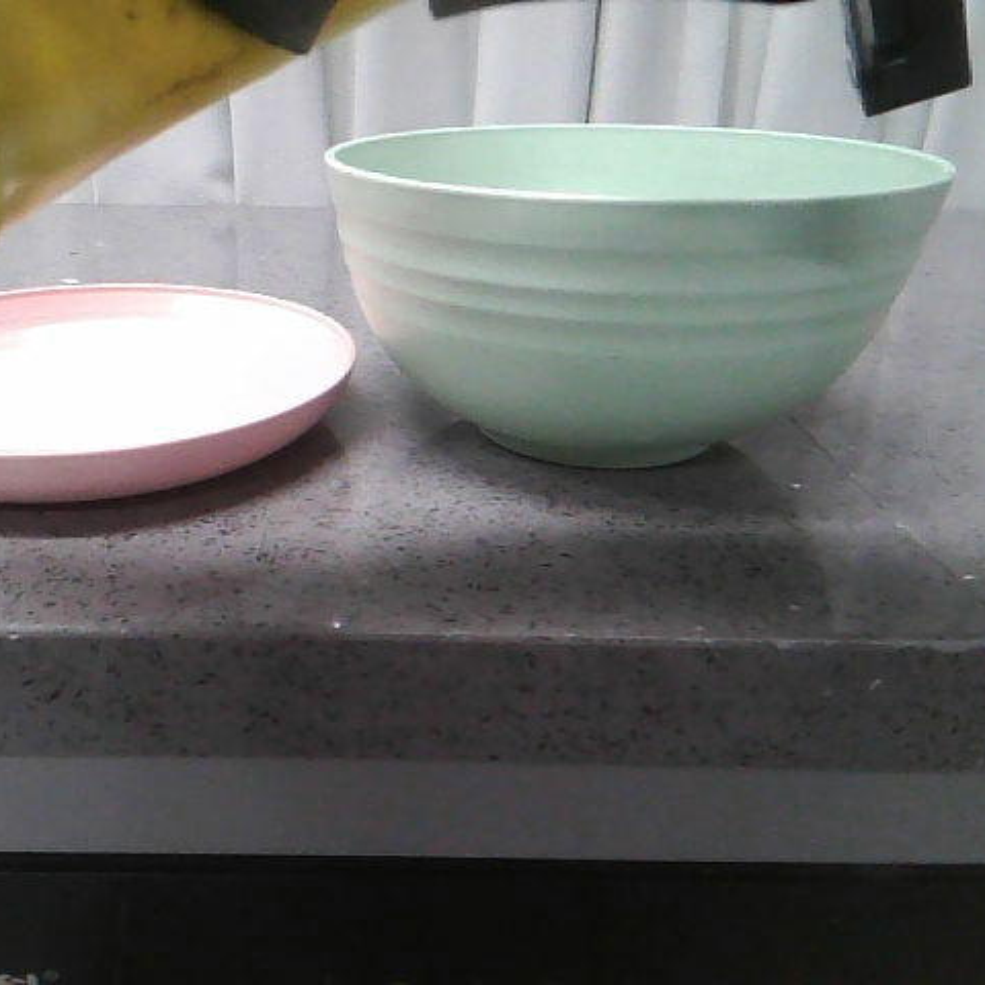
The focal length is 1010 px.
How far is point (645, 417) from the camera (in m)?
0.29
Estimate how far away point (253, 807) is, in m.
0.30
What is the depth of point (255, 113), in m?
0.80
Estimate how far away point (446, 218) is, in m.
0.28
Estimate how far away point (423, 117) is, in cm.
81.4
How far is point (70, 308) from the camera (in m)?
0.45
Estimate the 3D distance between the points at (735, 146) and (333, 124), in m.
0.49
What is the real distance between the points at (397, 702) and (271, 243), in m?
0.65
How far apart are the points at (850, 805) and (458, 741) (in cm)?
12.5
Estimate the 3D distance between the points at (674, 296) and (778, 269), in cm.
2.8
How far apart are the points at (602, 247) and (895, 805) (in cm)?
18.3
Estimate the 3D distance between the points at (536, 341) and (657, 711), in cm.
10.4
